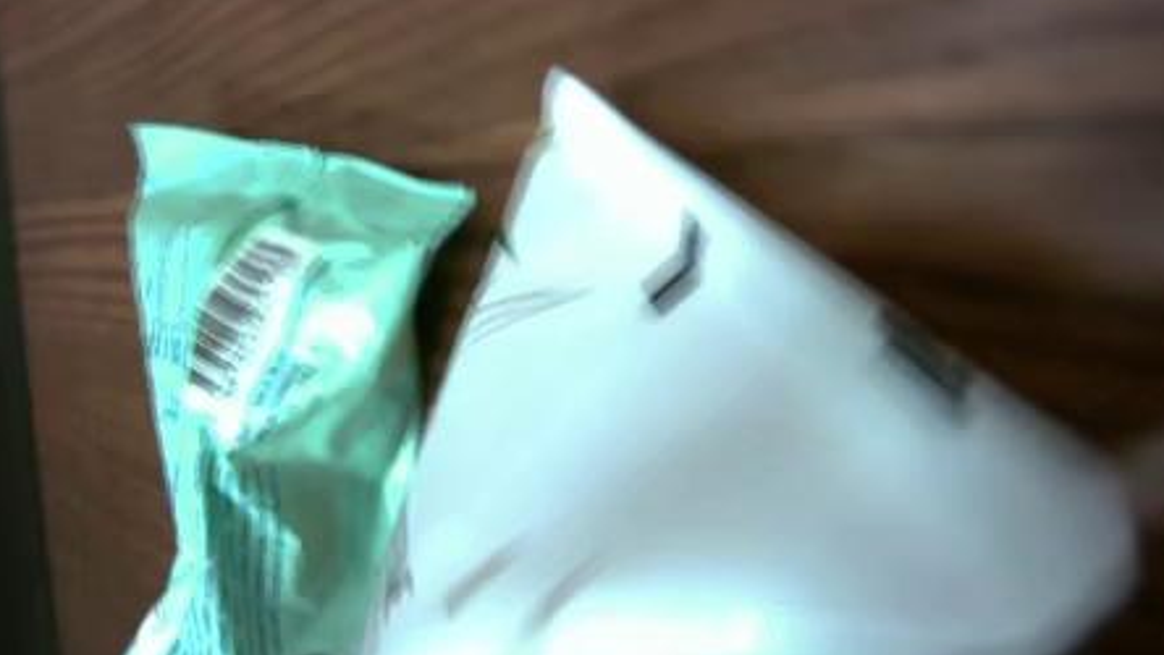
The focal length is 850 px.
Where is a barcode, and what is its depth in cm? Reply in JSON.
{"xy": [237, 302], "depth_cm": 12.2}
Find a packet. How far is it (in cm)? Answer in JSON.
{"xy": [284, 231], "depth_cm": 12.0}
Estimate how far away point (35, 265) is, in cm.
26.5
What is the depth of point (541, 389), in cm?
10.5
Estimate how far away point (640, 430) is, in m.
0.10
